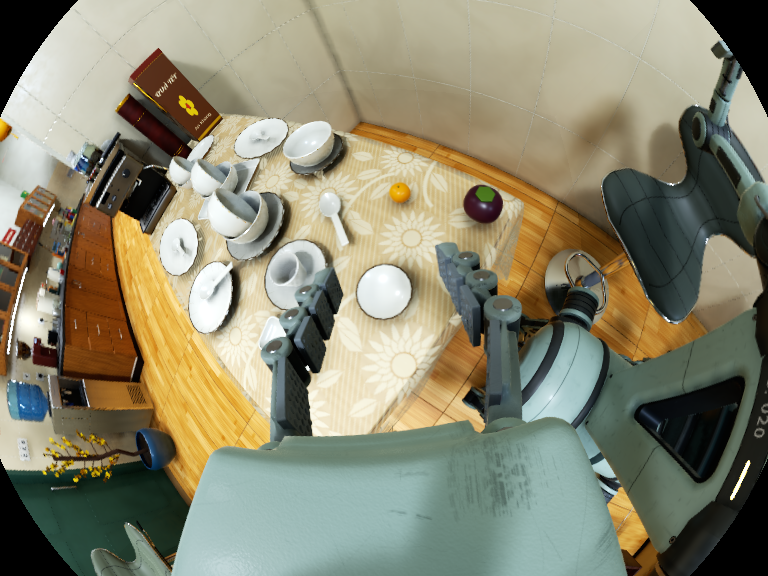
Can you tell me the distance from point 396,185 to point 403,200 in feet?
0.09

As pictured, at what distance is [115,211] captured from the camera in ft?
1.41

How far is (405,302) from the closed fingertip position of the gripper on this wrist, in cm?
19.1

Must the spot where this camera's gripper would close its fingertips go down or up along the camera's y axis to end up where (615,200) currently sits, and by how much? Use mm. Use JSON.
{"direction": "up", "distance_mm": 208}

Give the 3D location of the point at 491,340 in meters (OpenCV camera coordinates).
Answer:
(0.035, 0.017, 0.075)

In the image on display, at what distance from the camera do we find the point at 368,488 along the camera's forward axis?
3.3cm

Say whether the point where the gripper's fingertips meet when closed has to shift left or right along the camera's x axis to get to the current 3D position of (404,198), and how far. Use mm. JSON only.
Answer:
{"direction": "right", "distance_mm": 29}

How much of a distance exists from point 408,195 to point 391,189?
1.10 inches

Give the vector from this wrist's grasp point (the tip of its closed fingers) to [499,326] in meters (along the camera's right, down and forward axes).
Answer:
(0.037, 0.016, -0.070)

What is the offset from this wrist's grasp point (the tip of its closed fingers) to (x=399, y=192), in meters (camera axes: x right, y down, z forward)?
(0.021, -0.142, 0.216)

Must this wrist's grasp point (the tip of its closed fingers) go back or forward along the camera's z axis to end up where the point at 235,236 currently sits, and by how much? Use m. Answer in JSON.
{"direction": "forward", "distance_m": 0.233}

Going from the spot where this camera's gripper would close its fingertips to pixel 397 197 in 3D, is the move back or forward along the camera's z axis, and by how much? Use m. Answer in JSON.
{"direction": "forward", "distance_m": 0.220}

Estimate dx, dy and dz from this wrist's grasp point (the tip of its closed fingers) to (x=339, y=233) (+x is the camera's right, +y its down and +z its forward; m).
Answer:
(-0.070, -0.080, 0.227)

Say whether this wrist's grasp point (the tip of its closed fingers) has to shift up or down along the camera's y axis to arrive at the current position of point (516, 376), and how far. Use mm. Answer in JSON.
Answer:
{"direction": "down", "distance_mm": 30}

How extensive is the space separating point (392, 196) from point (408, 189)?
0.03m

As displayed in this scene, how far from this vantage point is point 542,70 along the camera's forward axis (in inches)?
20.63

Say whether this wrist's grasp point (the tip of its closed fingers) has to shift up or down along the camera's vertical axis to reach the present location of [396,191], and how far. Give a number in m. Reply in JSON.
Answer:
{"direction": "up", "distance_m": 0.144}

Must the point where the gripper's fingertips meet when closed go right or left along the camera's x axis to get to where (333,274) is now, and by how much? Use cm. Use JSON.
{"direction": "left", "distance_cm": 3.4}

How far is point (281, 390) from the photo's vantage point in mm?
77

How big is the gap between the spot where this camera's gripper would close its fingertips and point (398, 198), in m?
0.26
